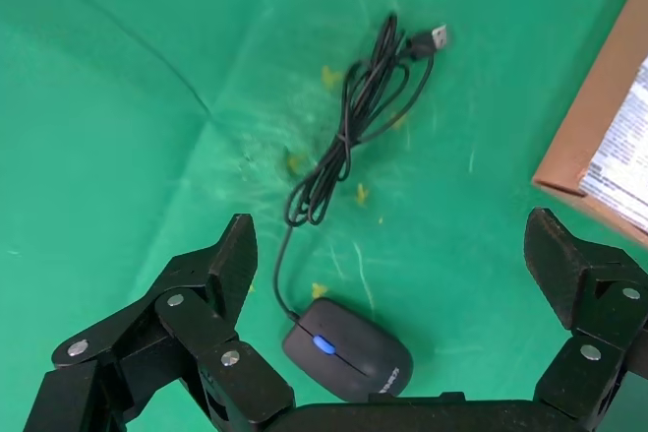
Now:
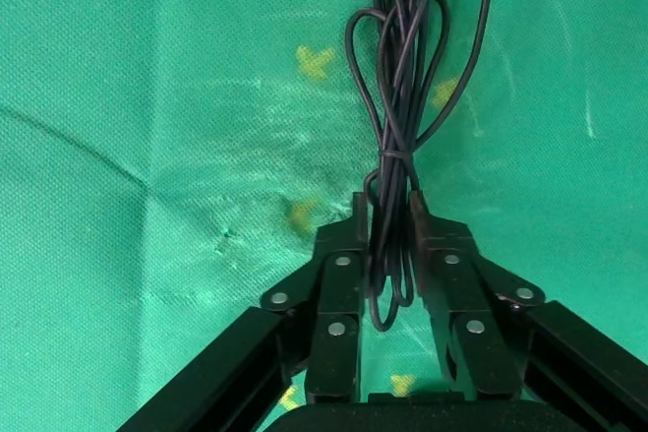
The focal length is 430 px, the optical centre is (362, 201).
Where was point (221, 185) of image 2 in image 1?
[253, 129]
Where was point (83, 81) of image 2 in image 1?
[198, 42]
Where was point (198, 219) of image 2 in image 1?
[233, 144]
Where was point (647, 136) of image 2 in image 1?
[501, 181]
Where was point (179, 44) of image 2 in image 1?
[259, 41]
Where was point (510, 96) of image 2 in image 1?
[431, 133]
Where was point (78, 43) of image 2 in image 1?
[203, 21]
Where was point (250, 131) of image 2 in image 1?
[281, 103]
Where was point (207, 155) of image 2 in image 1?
[252, 109]
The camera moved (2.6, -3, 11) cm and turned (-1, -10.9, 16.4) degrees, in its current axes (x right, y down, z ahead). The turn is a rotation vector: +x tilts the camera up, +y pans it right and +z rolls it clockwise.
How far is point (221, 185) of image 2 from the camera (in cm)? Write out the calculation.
Same point in image 1: (253, 129)
Lens distortion: small
With the camera's turn undone = (253, 129) rotated by (1, 10.9, -16.4) degrees = (320, 145)
Parallax in x = 320 - 221 = 99 px
Pixels from centre = 320 - 362 = -42 px
Depth = (focal length * move right - pixels from centre * move ahead) / parallax = (430 * 2.6 - (-42) * 11) / 99 = (1118 - (-462)) / 99 = 1580 / 99 = 16.0 cm
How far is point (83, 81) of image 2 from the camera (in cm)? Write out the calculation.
Same point in image 1: (198, 42)
Lens distortion: small
With the camera's turn undone = (198, 42) rotated by (1, 10.9, -16.4) degrees = (248, 82)
Parallax in x = 248 - 83 = 165 px
Pixels from centre = 248 - 362 = -114 px
Depth = (focal length * move right - pixels from centre * move ahead) / parallax = (430 * 2.6 - (-114) * 11) / 165 = (1118 - (-1254)) / 165 = 2372 / 165 = 14.4 cm
